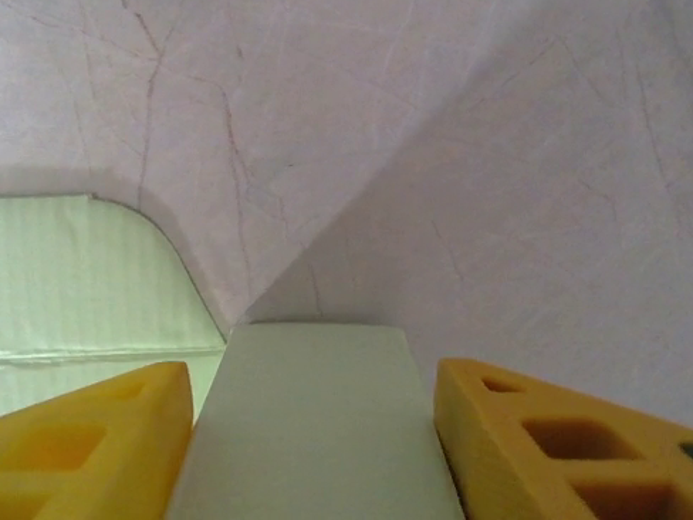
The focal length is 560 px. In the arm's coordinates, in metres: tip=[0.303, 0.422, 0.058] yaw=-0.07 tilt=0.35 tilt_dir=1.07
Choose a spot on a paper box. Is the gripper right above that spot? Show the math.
Paper box: at (310, 408)
Spot straight below the gripper: (312, 393)
Gap right in the image ≈ -0.001 m
Gap up in the image ≈ -0.002 m
Image right, in the arm's axes = (cos(yaw), sin(yaw)) = (cos(-0.07), sin(-0.07)) = (0.998, -0.070)
Image up, in the arm's axes = (-sin(yaw), cos(yaw)) = (0.070, 0.998)
Move = gap right × image right + gap up × image up = -0.001 × (0.998, -0.070) + (-0.002) × (0.070, 0.998) = (-0.001, -0.002) m
Target = tip + move = (0.303, 0.422) + (-0.001, -0.002) = (0.302, 0.420) m
Distance to move = √((-0.001)² + (-0.002)²) = 0.002 m
Lined up (within 0.02 m)? 0.002 < 0.02, so yes
